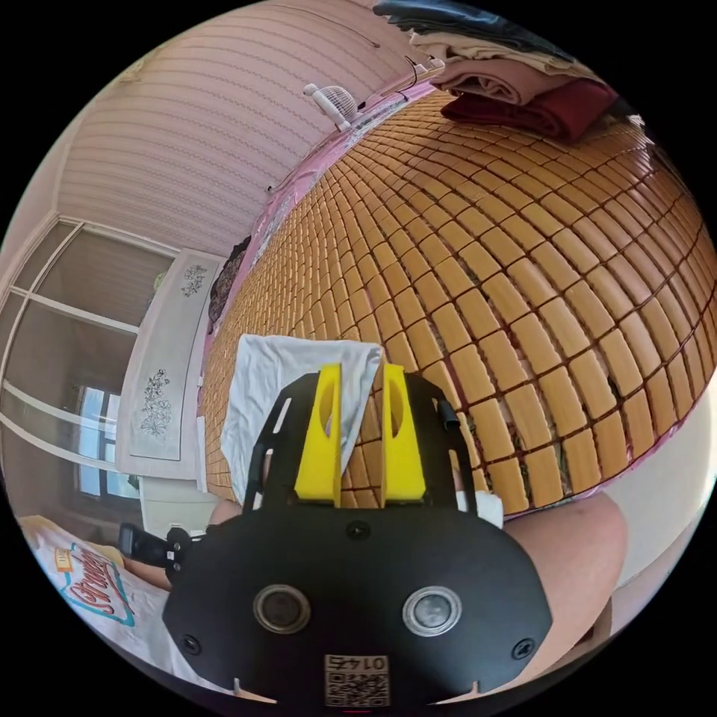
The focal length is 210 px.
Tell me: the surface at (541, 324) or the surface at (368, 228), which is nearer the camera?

the surface at (541, 324)

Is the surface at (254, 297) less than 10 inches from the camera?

no

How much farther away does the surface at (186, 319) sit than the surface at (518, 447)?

about 46.7 inches

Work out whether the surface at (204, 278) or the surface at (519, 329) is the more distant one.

the surface at (204, 278)

